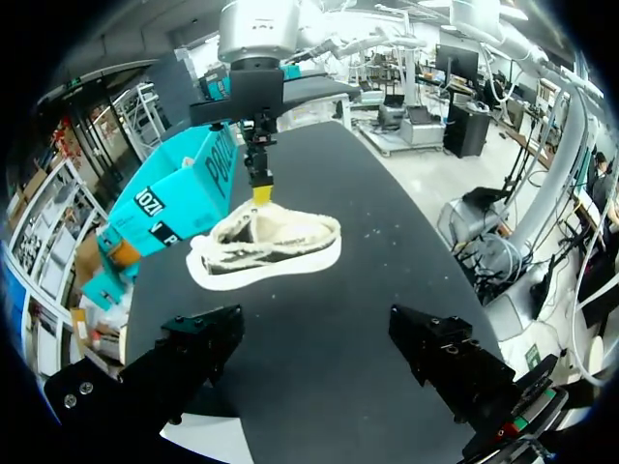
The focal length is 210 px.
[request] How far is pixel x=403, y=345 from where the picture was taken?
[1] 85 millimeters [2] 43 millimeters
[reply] [1] 85 millimeters
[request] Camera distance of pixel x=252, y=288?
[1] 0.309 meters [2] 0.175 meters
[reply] [1] 0.309 meters
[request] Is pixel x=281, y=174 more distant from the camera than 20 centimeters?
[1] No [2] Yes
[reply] [2] Yes
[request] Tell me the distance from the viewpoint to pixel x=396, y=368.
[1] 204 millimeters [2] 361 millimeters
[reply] [1] 204 millimeters
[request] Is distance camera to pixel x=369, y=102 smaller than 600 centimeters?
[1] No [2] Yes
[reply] [2] Yes
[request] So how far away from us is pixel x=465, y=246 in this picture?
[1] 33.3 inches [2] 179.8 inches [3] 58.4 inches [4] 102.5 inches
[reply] [1] 33.3 inches
